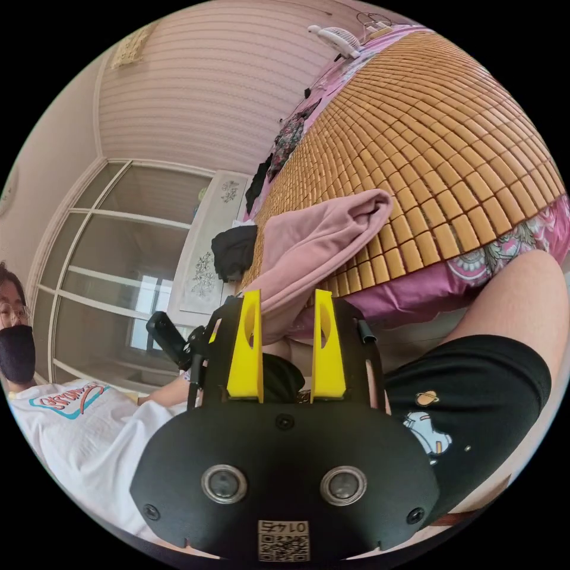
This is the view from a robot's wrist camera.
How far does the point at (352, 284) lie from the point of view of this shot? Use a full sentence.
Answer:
Along the camera's viewing axis, the point at (352, 284) is 0.28 m out.
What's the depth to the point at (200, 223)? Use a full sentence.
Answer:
In this image, the depth of the point at (200, 223) is roughly 1.55 m.
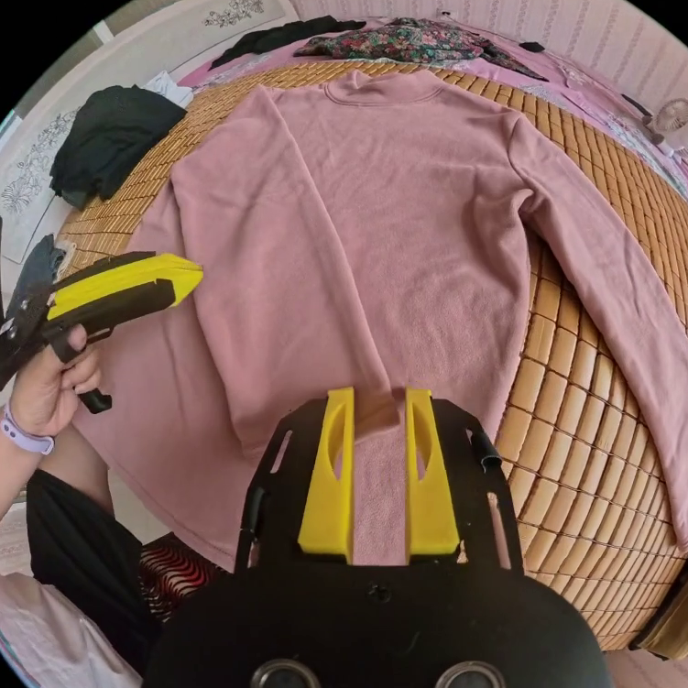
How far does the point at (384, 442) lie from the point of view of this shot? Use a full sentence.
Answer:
Along the camera's viewing axis, the point at (384, 442) is 0.18 m out.
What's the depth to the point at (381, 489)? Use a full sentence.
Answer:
In this image, the depth of the point at (381, 489) is roughly 0.17 m.
